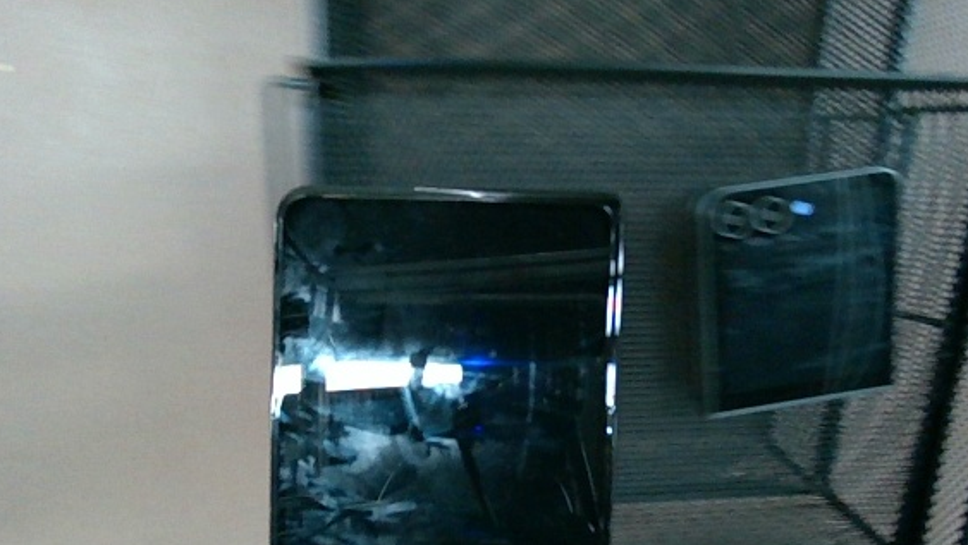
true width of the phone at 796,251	2.8 in
